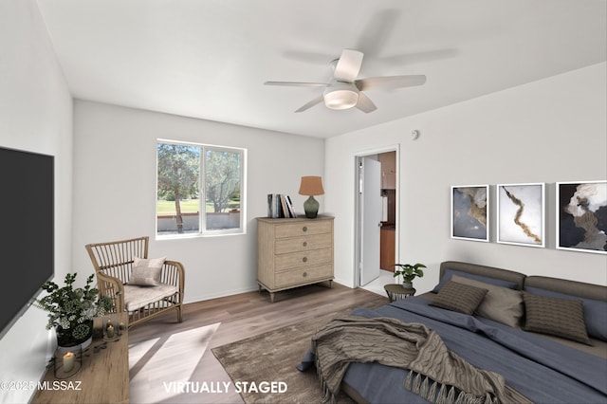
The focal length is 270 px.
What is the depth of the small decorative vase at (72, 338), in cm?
152.4
